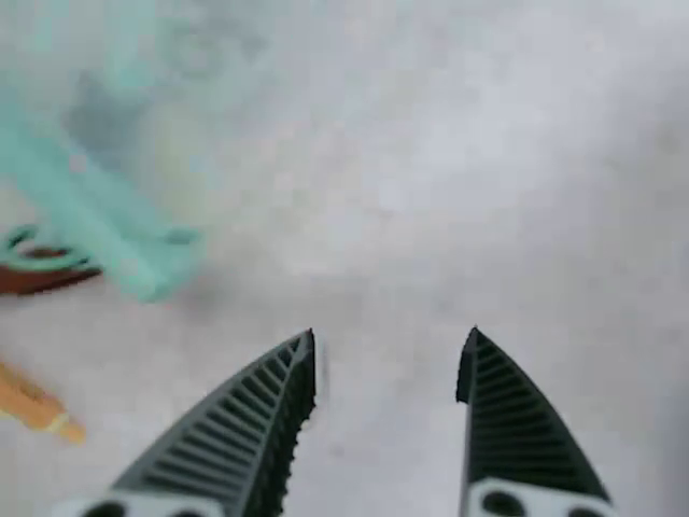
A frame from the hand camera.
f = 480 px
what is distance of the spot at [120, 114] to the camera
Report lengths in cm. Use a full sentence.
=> From the lens, the spot at [120, 114] is about 14.3 centimeters away.
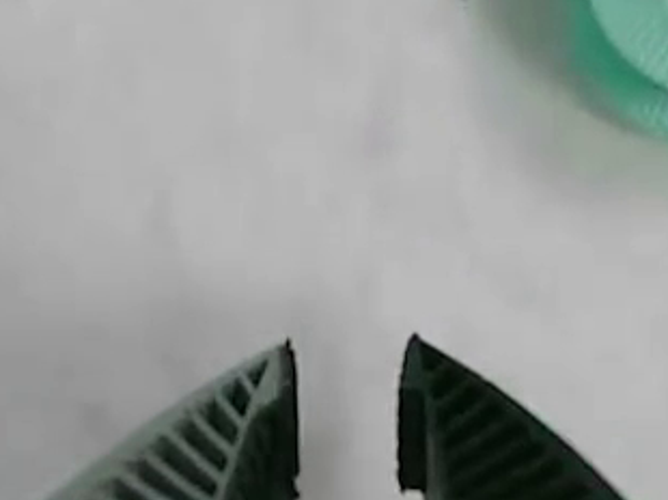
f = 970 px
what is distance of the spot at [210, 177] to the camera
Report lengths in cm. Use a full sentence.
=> From the lens, the spot at [210, 177] is about 18.1 centimeters away.
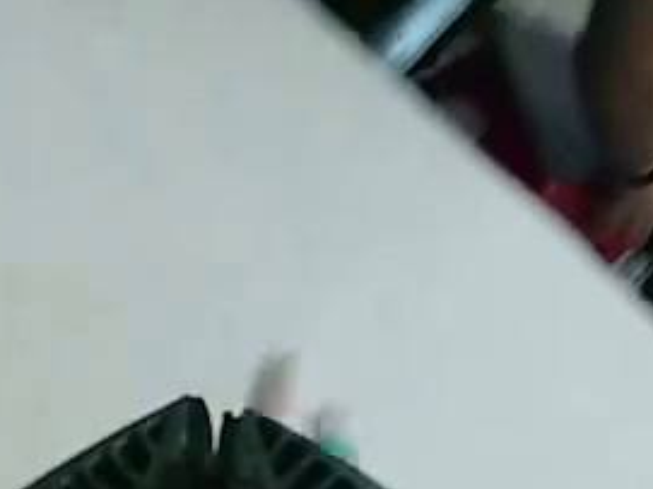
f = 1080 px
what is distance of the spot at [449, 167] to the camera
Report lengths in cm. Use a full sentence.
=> From the lens, the spot at [449, 167] is about 50.2 centimeters away.
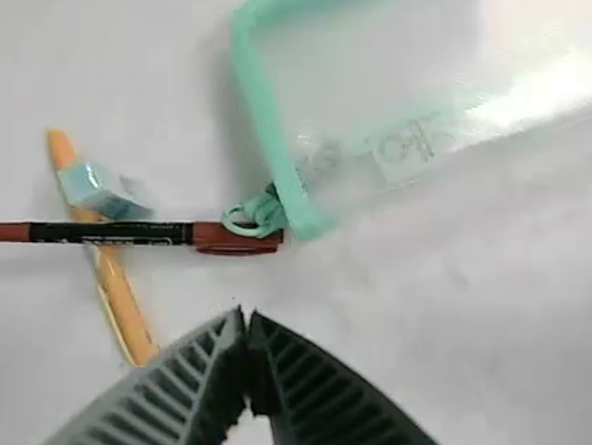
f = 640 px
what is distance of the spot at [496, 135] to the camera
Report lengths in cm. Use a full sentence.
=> From the lens, the spot at [496, 135] is about 29.1 centimeters away.
